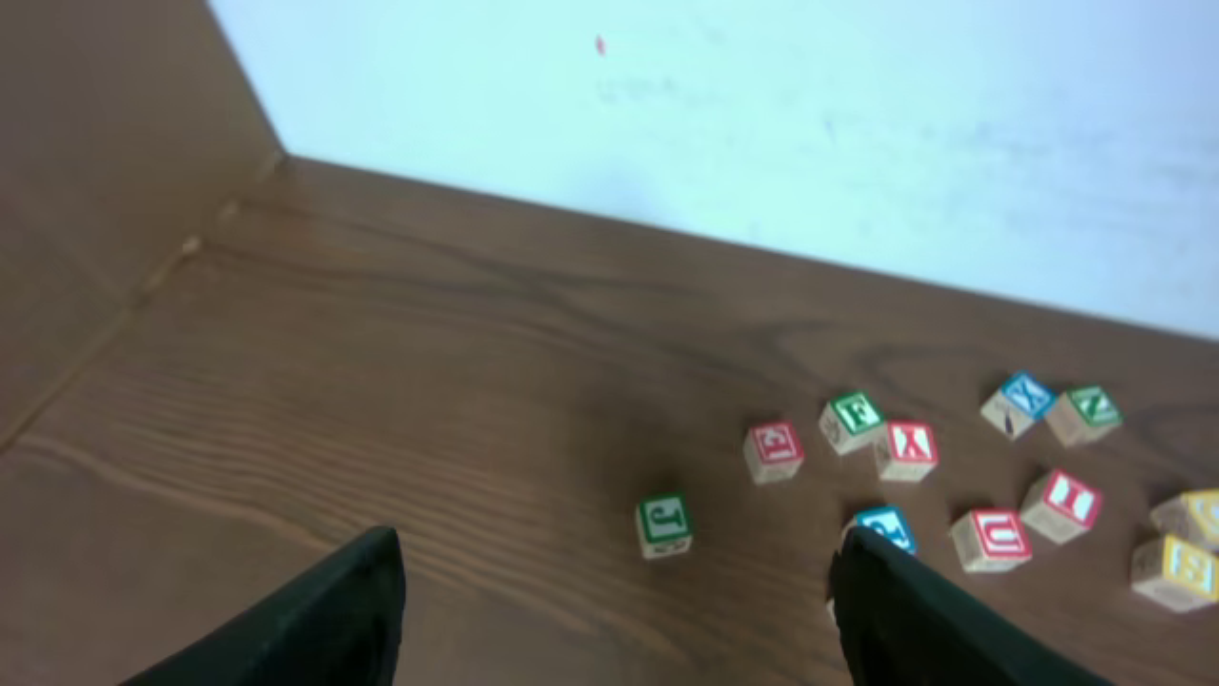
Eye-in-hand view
Split the photo with one vertical cut so the pale block at [772, 444] and the cube at [987, 532] land in different parts: is the cube at [987, 532] in the left or right part?
Answer: Right
Printed on a clear overhead transparency and flipped over, which side of the cube at [987, 532] would the pale block at [772, 444] show up on, left or right?
Answer: Right
